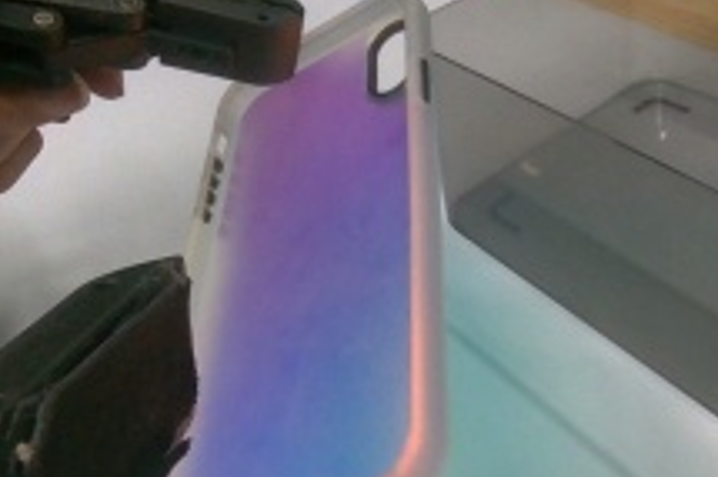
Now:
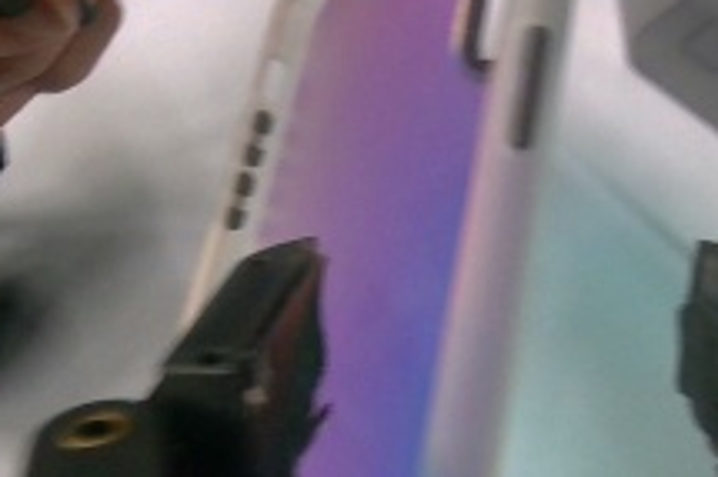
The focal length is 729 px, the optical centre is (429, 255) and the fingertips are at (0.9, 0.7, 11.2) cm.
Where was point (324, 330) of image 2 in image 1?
[195, 359]
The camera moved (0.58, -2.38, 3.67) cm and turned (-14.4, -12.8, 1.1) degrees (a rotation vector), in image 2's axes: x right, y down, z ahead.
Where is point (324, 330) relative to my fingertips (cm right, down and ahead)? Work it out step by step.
Match in image 1: (195, 359)
Lens distortion: small
With the camera's turn undone = (195, 359) rotated by (14.4, 12.8, -1.1) degrees = (367, 176)
Disparity in y = 176 - 330 = -154 px
Pixels from centre = 176 - 255 = -79 px
Depth = (focal length * move down - pixels from centre * move ahead) / disparity = (729 * (-2.38) - (-79) * 3.67) / (-154) = (-1735.02 - (-289.93)) / (-154) = -1445.09 / (-154) = 9.4 cm
Right of the camera = (x - centre x) * depth / focal length = (324 - 429) * 9.4 / 729 = -1.4 cm
Down from the camera = (y - centre y) * depth / focal length = (330 - 255) * 9.4 / 729 = 1.0 cm
Offset = (right, down, depth) - fingertips = (-1.4, 1.0, 9.4) - (0.9, 0.7, 11.2) = (-2.3, 0.3, -1.8) cm
Would closing now pinch that exact spot? maybe
